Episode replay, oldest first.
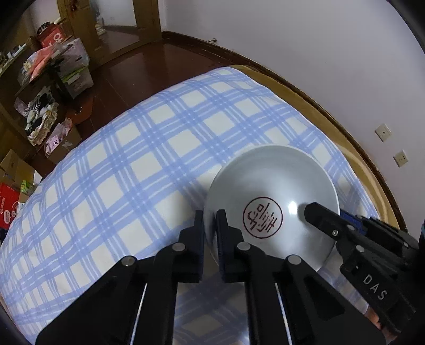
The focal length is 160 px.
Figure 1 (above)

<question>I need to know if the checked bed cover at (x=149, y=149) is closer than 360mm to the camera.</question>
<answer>yes</answer>
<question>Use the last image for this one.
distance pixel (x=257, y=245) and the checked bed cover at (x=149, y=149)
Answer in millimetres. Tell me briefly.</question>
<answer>It comes to 153mm.</answer>
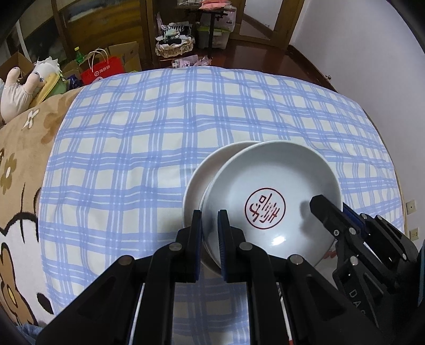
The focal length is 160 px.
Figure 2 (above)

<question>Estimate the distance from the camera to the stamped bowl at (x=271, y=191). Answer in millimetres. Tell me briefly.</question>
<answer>145mm, roughly.</answer>
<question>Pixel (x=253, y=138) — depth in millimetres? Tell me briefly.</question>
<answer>It's about 231mm away.</answer>
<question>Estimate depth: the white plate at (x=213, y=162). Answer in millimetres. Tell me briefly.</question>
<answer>It's 164mm away.</answer>
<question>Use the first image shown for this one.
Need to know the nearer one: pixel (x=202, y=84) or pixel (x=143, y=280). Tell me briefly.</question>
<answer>I'd say pixel (x=143, y=280).</answer>
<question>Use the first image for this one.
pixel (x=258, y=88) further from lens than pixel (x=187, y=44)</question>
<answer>no</answer>
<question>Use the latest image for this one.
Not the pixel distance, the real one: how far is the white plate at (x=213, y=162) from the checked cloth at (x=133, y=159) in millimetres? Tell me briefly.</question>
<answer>The distance is about 121mm.</answer>
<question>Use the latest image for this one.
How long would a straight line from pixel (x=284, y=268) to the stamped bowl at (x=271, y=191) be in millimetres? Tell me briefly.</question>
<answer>Somewhere around 90mm.</answer>
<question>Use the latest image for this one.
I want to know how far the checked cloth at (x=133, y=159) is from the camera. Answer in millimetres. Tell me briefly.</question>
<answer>It's about 212mm away.</answer>
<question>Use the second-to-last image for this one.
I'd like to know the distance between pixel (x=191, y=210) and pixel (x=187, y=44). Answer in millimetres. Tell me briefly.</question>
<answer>Approximately 1657mm.</answer>
